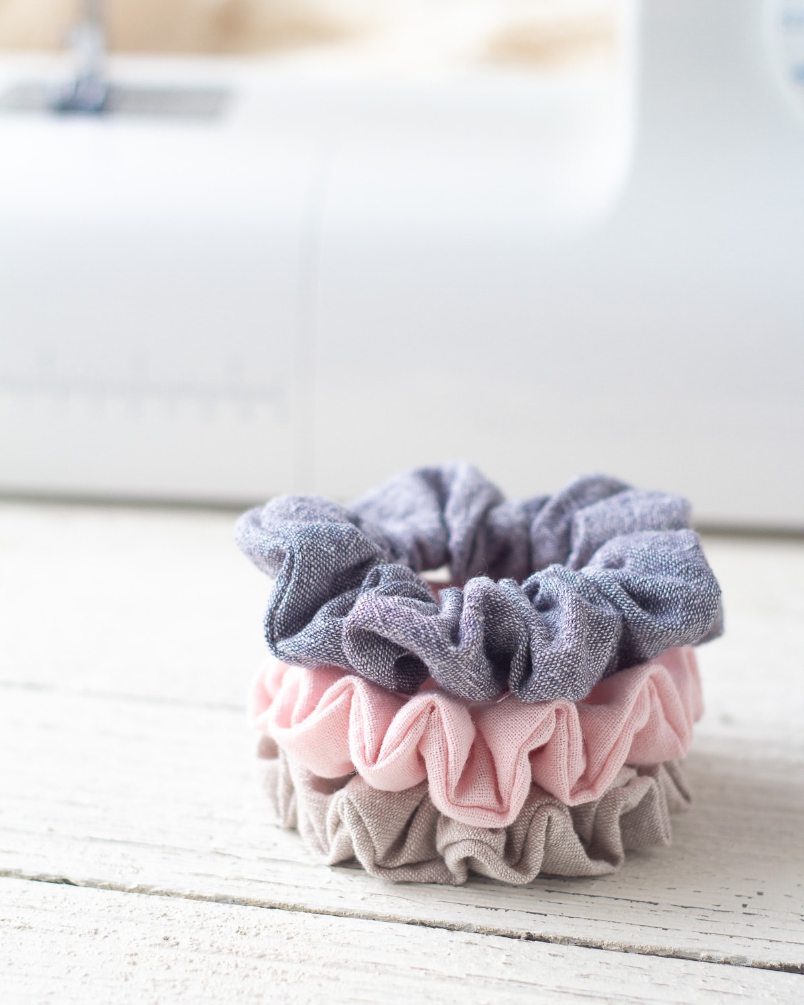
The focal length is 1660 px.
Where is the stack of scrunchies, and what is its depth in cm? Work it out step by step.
Pixel: (478, 673)
Edge pixels: (257, 685), (695, 665)
Size in pixels = sqrt((695 - 257)**2 + (685 - 665)**2) = 438 px
True size ~ 9.5 cm
Depth = focal length * true size / size in pixels = 1660 * 9.5 / 438 = 36.0 cm
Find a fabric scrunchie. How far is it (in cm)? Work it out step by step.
Pixel: (510, 597)
Edge pixels: (252, 561), (719, 589)
Size in pixels = sqrt((719 - 252)**2 + (589 - 561)**2) = 468 px
True size ~ 10.2 cm
Depth = focal length * true size / size in pixels = 1660 * 10.2 / 468 = 36.2 cm
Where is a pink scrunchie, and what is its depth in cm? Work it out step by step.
Pixel: (482, 733)
Edge pixels: (258, 727), (689, 733)
Size in pixels = sqrt((689 - 258)**2 + (733 - 727)**2) = 431 px
True size ~ 9.2 cm
Depth = focal length * true size / size in pixels = 1660 * 9.2 / 431 = 35.4 cm
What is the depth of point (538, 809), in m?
0.356
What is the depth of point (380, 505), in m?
0.430
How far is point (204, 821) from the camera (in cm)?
38.8
